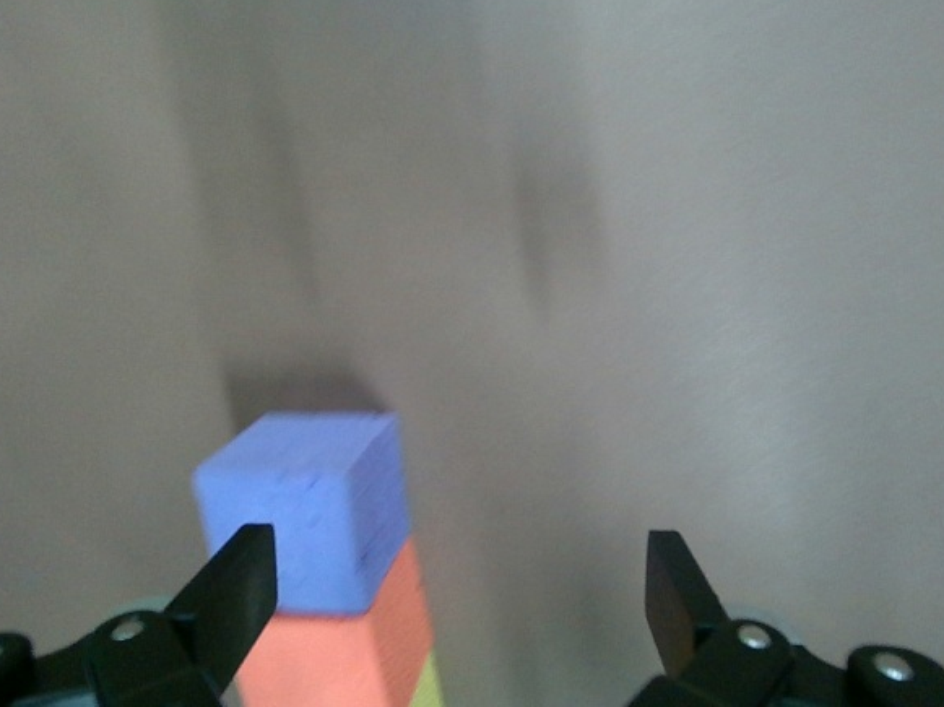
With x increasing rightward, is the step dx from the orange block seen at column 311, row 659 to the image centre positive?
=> yes
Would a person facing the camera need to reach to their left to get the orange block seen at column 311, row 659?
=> no
